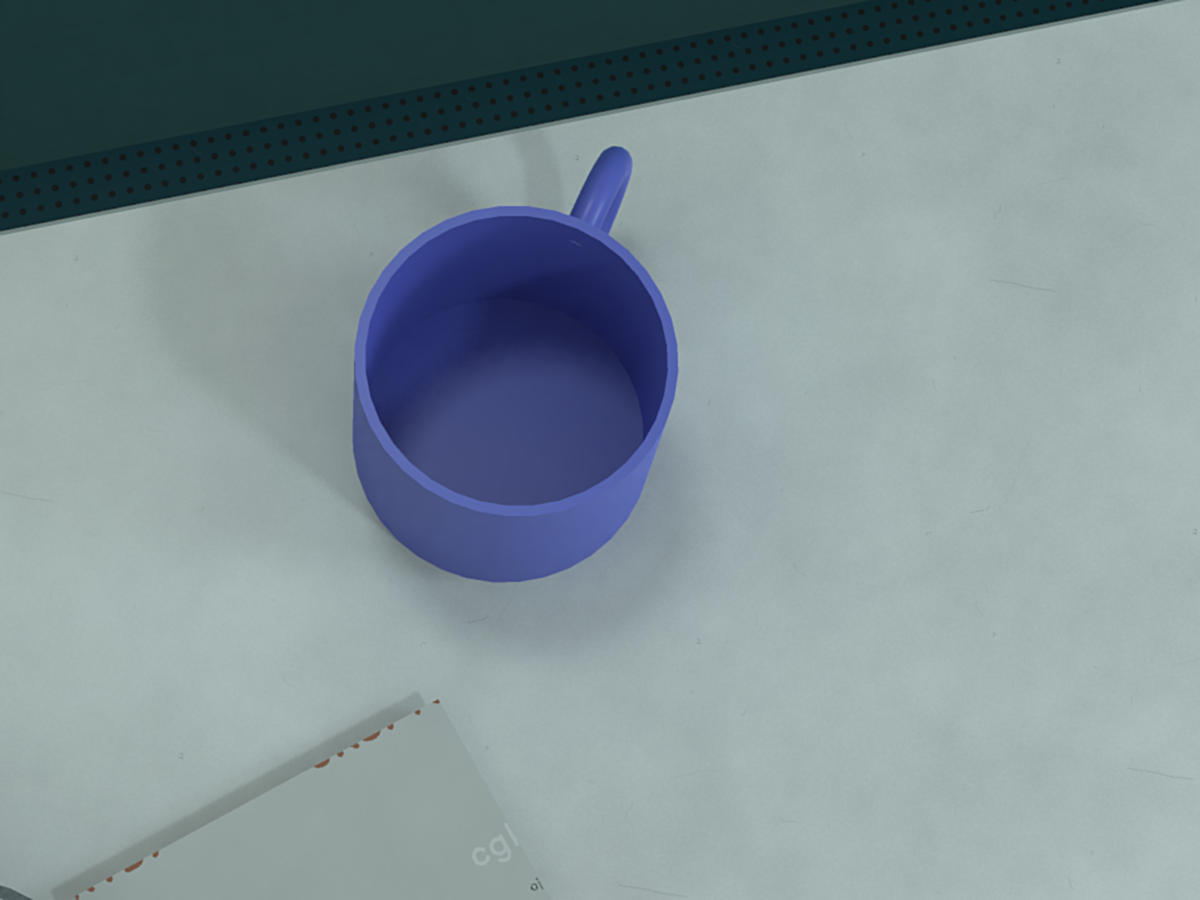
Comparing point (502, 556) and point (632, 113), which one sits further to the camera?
point (632, 113)

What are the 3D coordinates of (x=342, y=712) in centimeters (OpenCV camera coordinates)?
(-7.7, 7.8, 101.2)

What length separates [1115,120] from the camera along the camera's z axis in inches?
42.58

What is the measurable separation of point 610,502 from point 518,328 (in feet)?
0.306

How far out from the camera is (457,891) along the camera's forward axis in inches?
39.04

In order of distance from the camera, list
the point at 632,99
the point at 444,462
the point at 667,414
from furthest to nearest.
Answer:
1. the point at 632,99
2. the point at 444,462
3. the point at 667,414

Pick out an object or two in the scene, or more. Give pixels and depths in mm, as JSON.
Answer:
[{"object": "mug", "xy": [513, 385], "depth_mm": 1039}]

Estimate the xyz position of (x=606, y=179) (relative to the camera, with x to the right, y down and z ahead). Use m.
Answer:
(0.002, -0.078, 0.987)

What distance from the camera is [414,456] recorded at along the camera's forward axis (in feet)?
3.381

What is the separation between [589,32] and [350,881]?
3.511ft

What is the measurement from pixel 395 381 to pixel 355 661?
0.087 m

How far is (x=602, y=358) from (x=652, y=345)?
0.178 ft

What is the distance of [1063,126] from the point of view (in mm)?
1080

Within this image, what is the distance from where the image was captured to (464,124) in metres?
2.010

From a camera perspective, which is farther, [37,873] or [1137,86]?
[1137,86]

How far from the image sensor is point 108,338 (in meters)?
1.037

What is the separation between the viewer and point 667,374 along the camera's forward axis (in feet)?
3.157

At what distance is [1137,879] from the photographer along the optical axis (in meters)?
1.017
